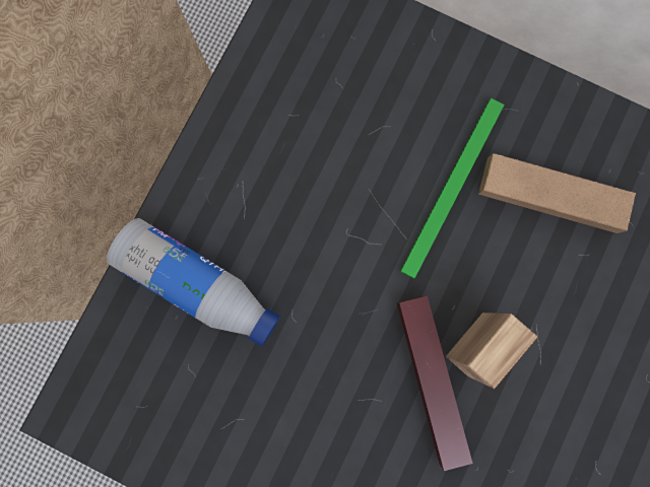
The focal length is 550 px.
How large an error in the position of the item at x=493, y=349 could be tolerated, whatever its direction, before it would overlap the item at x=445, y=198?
7 cm
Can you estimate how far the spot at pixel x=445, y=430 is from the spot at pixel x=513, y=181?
22 cm
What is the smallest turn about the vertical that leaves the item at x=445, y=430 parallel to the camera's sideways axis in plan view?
76 deg
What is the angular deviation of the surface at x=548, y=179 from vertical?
90 deg
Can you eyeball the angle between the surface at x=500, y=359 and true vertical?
90 deg
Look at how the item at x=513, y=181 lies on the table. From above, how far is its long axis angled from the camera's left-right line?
16 deg
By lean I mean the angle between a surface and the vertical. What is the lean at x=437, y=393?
90 deg
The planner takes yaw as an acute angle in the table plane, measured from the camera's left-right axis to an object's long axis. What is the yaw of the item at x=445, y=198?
62 deg
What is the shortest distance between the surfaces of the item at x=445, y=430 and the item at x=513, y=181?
11 cm
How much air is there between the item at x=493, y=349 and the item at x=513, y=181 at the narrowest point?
10 cm
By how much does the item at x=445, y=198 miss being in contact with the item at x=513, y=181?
1 cm
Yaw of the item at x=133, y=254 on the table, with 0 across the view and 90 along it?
31 deg
